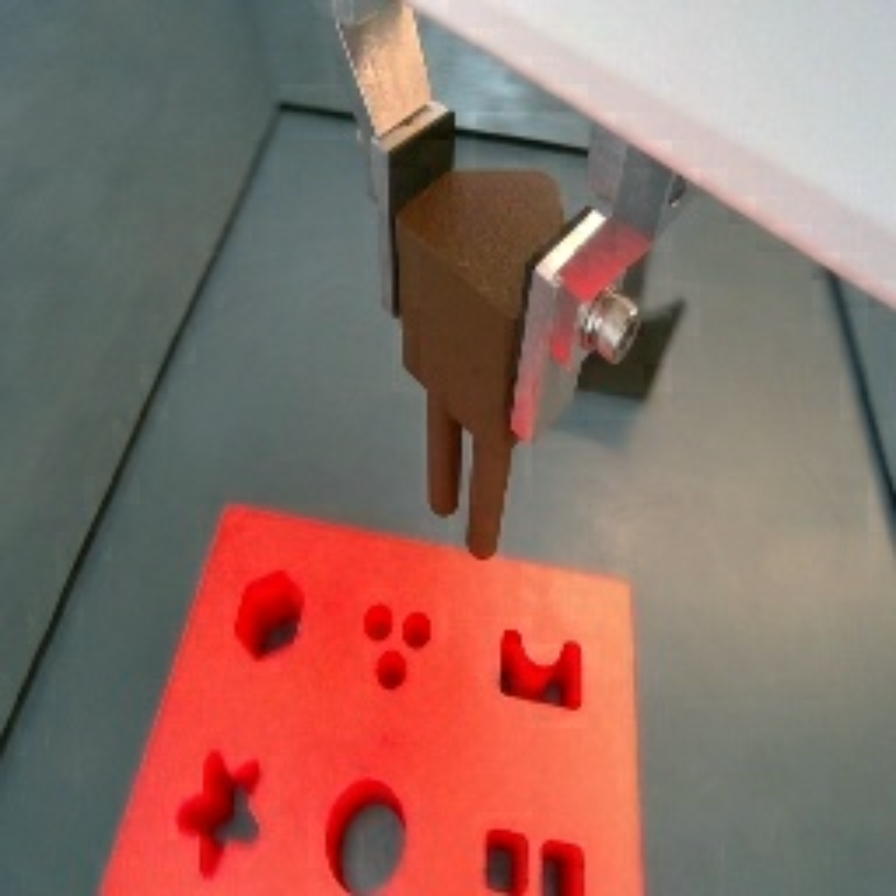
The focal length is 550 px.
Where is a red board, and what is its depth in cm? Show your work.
Position in the image: (491, 705)
Edge pixels: (166, 701), (631, 701)
Span in the image = 631 - 166 = 465 px
Physical span ≈ 22.9 cm
Depth = focal length × physical span / span in the image = 550 × 22.9 / 465 = 27.1 cm
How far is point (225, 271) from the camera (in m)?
0.465
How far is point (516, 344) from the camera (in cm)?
11.9
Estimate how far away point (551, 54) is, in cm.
7.5
